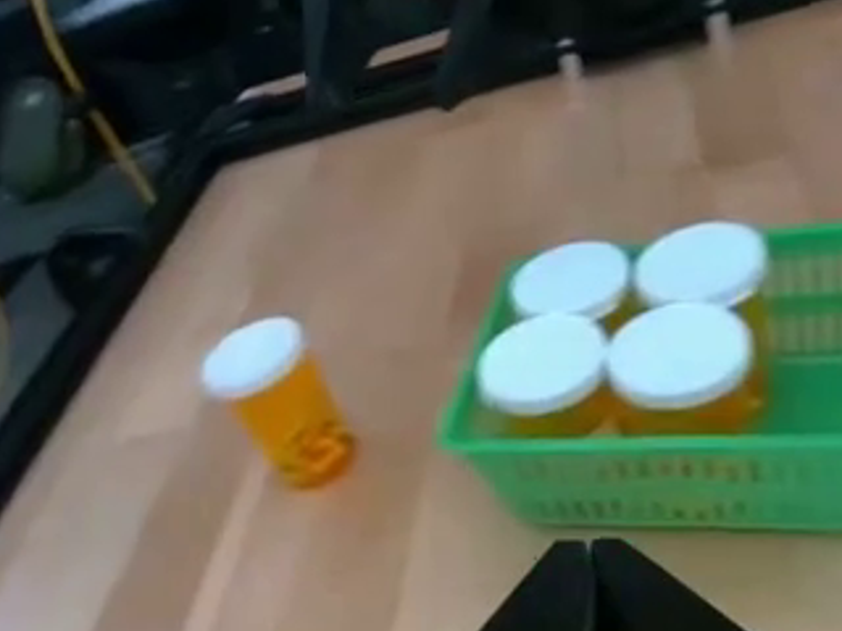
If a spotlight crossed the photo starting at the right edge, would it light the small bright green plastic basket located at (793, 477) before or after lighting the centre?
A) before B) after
A
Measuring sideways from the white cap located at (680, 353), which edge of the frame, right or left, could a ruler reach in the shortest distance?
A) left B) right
B
